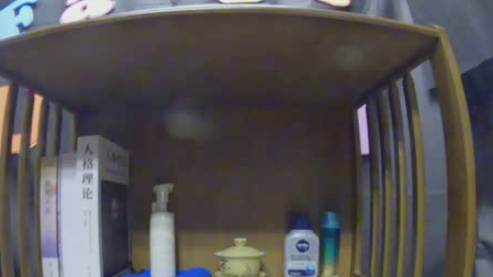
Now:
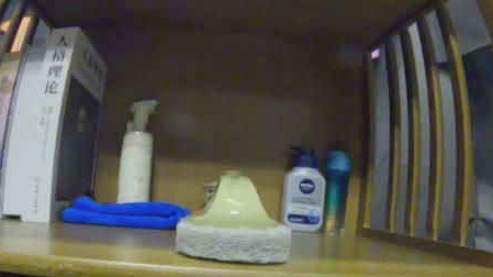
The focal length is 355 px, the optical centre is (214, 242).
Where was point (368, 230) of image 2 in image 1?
[357, 276]
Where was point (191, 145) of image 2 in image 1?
[208, 207]
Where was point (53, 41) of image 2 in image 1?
[80, 150]
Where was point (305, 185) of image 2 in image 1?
[301, 245]
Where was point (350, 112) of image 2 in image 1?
[340, 171]
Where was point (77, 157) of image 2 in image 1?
[116, 238]
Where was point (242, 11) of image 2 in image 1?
[234, 92]
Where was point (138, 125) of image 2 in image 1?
[161, 206]
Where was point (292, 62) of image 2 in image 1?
[286, 130]
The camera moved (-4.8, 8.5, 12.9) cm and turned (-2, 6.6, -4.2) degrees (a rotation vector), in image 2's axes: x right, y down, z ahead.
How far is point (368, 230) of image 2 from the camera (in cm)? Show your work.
In image 1: (357, 276)
Lens distortion: too large to triangulate
Depth by eye ~ 50.5 cm
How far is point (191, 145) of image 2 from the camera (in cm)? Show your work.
In image 1: (208, 207)
Lens distortion: too large to triangulate
Depth by eye ~ 51.6 cm
